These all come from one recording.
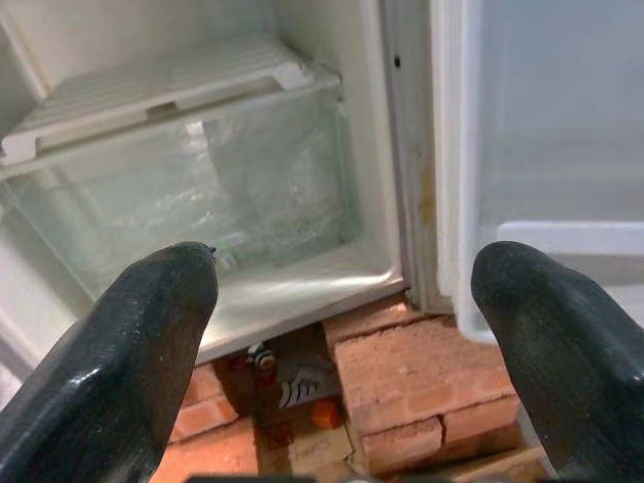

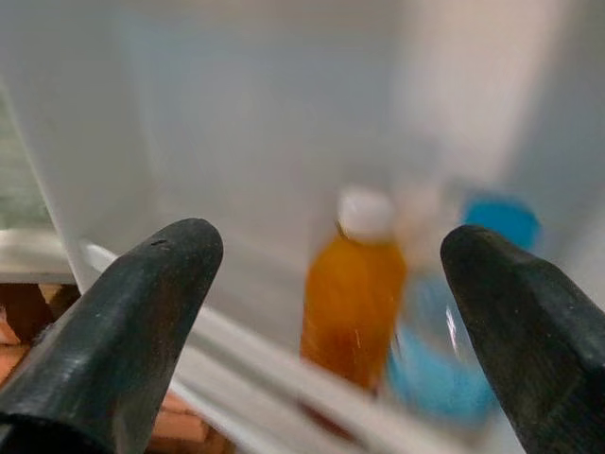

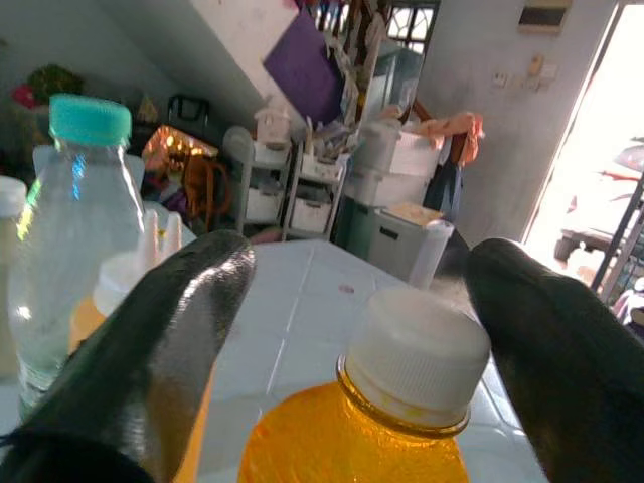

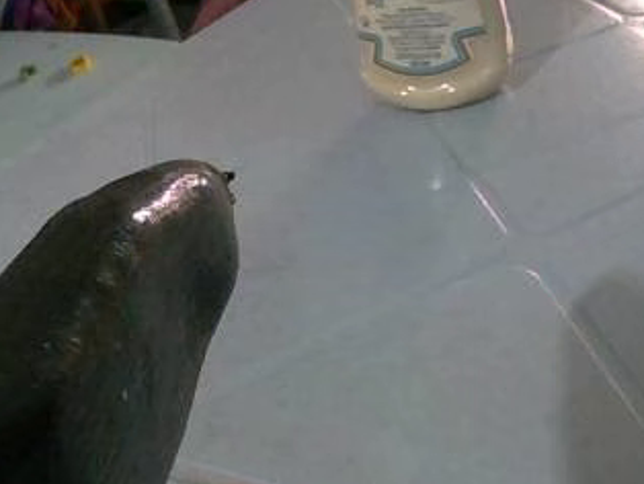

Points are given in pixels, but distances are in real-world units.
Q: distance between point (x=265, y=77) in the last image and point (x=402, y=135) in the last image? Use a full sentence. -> The Euclidean distance from point (x=265, y=77) in the last image to point (x=402, y=135) in the last image measures 0.10m.
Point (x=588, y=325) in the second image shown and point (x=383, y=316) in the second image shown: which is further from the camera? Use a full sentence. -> Between point (x=588, y=325) in the second image shown and point (x=383, y=316) in the second image shown, the object deeper in the scene is point (x=383, y=316) in the second image shown.
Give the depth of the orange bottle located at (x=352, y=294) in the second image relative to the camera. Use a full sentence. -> The camera is separated from the orange bottle located at (x=352, y=294) in the second image by 0.20m.
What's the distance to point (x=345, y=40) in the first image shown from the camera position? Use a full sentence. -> Looking through the camera, point (x=345, y=40) in the first image shown is about 0.40m away.
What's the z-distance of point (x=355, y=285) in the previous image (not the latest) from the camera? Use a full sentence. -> Looking through the camera, point (x=355, y=285) in the previous image (not the latest) is about 0.61m away.
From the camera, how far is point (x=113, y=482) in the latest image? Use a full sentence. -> The camera is separated from point (x=113, y=482) in the latest image by 0.07m.
